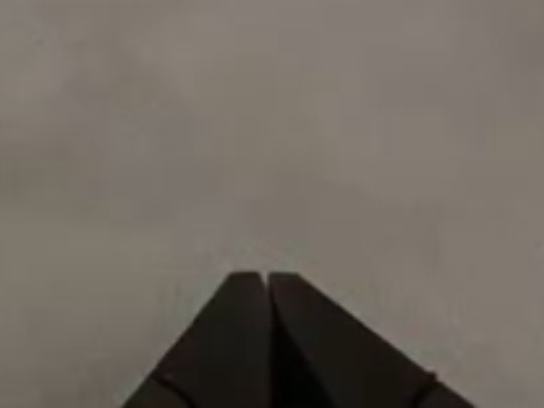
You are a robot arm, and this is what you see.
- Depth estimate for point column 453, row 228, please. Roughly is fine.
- 0.15 m
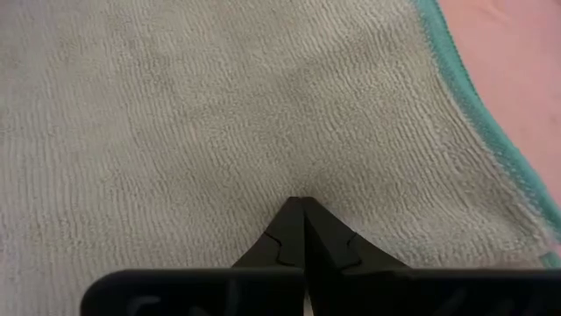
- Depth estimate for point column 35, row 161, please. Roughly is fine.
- 0.12 m
